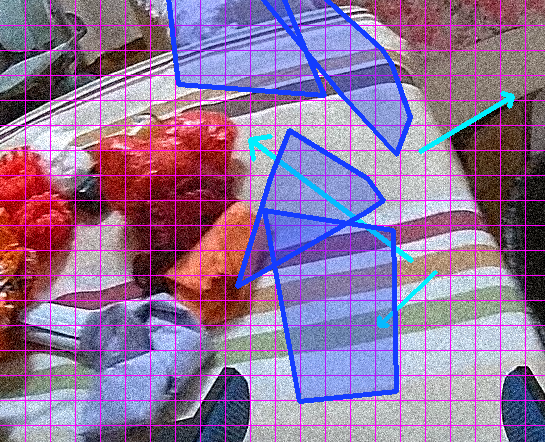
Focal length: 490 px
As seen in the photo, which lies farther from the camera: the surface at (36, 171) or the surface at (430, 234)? The surface at (36, 171).
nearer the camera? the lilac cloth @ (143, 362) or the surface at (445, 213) The lilac cloth @ (143, 362).
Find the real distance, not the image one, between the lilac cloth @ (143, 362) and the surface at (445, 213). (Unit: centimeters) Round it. 13 centimeters.
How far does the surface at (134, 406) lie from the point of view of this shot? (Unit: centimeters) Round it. 14 centimeters.
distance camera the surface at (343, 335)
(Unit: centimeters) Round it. 16 centimeters.
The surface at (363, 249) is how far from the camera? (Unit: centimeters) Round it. 19 centimeters.
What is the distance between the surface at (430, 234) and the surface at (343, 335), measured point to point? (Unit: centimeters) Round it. 6 centimeters.
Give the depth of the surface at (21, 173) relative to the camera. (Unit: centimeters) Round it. 24 centimeters.
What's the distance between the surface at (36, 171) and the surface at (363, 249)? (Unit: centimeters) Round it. 18 centimeters.
